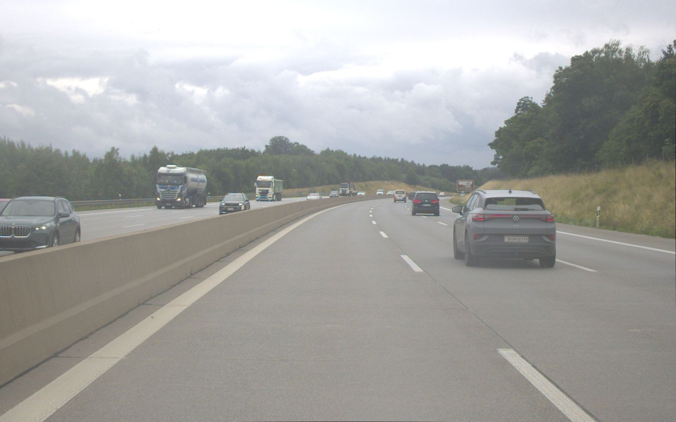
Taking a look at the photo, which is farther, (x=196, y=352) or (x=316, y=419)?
(x=196, y=352)

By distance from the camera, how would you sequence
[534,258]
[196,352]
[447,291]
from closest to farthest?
[196,352] < [447,291] < [534,258]

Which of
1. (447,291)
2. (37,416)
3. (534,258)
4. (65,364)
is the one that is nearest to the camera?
(37,416)

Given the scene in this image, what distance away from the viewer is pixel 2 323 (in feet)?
30.6

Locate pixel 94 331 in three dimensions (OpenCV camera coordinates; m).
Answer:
(-2.44, 1.25, 12.19)

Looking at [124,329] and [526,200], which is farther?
[526,200]

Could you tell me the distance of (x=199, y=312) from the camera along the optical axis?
586 inches

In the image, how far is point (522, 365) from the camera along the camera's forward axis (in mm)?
10734

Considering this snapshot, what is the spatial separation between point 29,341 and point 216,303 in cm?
641

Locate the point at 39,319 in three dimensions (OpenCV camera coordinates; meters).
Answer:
(-2.55, 0.97, 10.39)

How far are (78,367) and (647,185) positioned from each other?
69.1 m

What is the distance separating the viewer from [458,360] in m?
11.1

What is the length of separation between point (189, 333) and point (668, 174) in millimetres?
66350

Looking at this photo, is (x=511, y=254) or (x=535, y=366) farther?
(x=511, y=254)

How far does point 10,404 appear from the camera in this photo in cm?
855

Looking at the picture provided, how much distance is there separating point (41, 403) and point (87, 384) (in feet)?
3.00

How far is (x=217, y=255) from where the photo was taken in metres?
24.0

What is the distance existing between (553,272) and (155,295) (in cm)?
1022

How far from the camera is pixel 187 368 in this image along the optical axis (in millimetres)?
10235

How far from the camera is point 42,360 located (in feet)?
33.2

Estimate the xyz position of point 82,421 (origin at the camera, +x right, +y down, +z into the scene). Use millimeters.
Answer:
(-1674, 1412, 7983)

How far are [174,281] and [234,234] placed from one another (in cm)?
1033

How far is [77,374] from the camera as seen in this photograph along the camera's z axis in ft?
32.4
